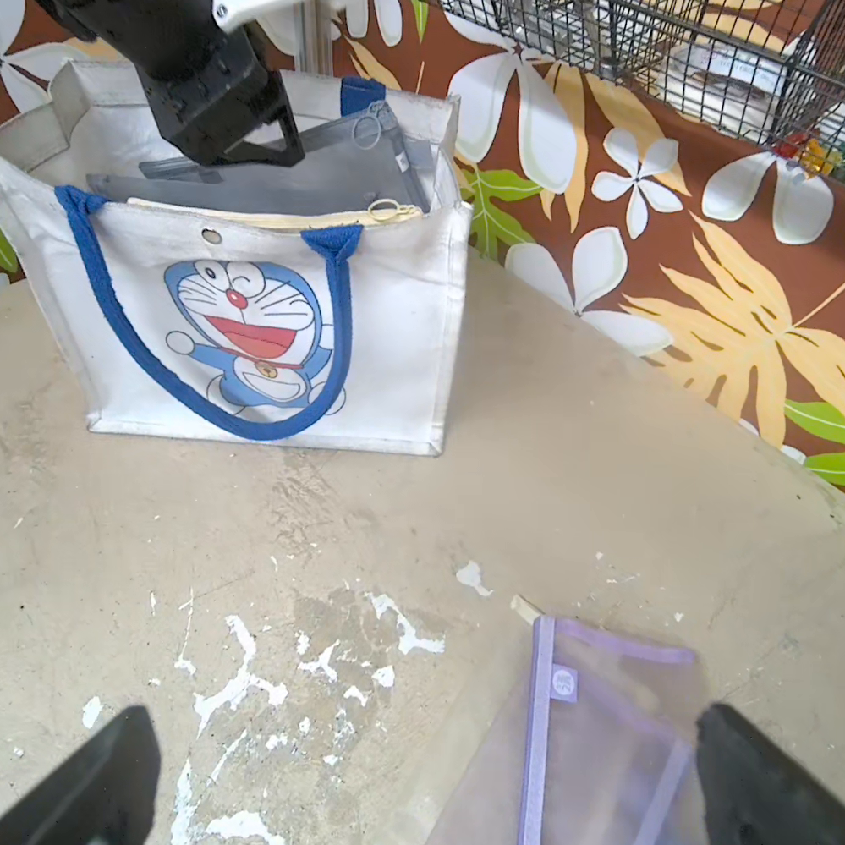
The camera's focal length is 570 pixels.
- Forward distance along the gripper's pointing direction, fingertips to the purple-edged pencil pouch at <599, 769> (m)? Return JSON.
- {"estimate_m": 0.177}
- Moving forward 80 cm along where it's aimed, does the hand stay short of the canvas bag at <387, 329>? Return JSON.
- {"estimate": false}
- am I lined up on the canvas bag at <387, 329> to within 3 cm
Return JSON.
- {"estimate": false}
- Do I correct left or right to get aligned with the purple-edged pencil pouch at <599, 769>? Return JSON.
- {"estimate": "right"}
